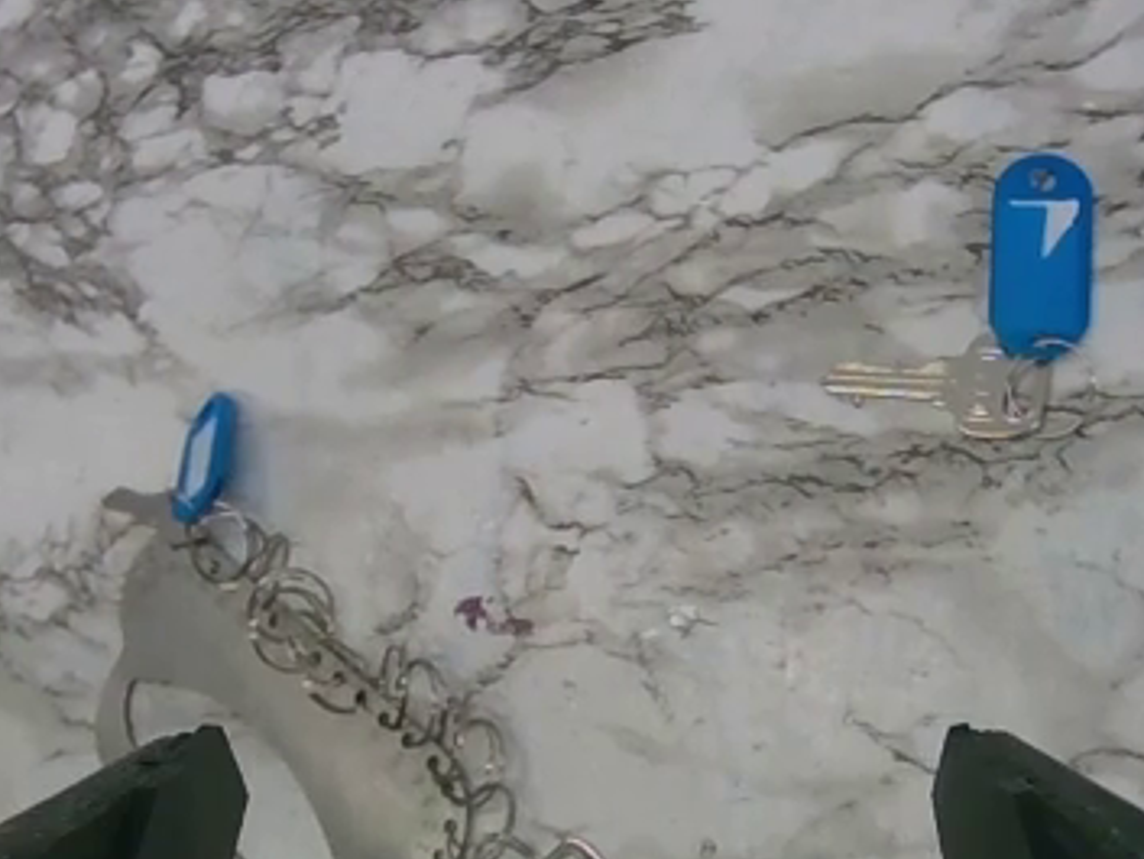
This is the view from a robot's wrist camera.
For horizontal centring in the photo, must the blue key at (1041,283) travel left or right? Left
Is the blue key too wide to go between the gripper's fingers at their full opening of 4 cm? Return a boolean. False
